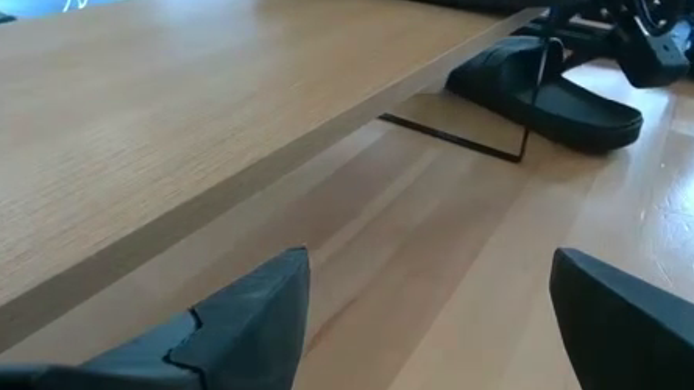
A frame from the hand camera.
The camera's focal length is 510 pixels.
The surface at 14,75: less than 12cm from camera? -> No
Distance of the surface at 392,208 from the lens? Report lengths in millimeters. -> Approximately 393mm
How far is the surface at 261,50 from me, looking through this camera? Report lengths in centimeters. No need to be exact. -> Approximately 25cm
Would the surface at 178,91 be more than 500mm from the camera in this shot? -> No
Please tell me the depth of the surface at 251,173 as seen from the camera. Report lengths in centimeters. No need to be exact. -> Approximately 16cm
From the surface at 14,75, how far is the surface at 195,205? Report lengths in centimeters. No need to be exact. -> Approximately 13cm
